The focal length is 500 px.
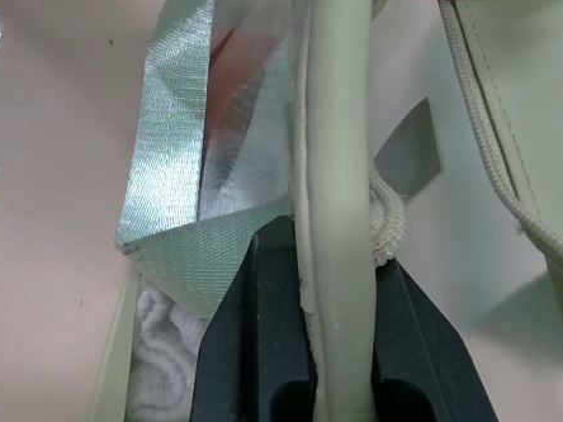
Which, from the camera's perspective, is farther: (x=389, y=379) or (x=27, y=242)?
(x=27, y=242)

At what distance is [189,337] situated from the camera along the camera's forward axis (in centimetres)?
15.9

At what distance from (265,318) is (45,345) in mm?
134

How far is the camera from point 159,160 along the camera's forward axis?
143mm

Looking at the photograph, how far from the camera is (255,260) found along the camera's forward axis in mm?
74

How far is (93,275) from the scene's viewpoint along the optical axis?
7.27 inches

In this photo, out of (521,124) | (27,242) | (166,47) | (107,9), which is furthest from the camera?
(107,9)

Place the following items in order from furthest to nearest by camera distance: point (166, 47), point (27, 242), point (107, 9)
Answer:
point (107, 9), point (27, 242), point (166, 47)

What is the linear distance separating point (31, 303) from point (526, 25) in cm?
17.2

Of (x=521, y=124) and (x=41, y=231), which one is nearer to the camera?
(x=521, y=124)

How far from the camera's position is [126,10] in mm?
245

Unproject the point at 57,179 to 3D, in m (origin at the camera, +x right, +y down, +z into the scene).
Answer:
(-0.089, -0.013, 0.193)

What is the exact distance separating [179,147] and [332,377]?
9.4 centimetres

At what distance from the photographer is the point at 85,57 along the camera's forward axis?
0.732 feet

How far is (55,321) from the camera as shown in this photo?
0.172 m

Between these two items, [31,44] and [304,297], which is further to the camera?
[31,44]

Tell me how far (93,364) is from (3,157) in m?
0.086

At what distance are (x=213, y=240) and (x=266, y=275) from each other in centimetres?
4.3

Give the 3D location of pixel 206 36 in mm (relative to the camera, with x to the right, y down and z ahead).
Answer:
(-20, -47, 131)

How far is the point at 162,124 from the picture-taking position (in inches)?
5.41

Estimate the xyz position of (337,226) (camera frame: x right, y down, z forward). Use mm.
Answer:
(7, 2, 64)

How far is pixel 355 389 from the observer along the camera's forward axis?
63 millimetres

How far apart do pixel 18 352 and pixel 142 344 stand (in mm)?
40
